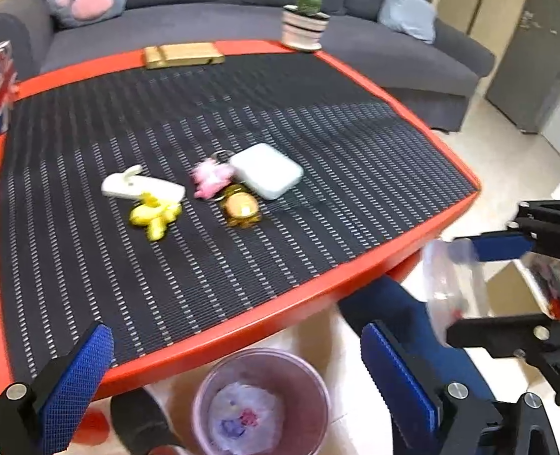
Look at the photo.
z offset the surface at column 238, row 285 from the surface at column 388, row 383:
5.0 inches
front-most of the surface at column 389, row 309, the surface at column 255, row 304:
The surface at column 255, row 304
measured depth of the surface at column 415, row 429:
2.6 inches
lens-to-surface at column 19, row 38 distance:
15.1 inches
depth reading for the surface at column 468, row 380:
11.1 inches
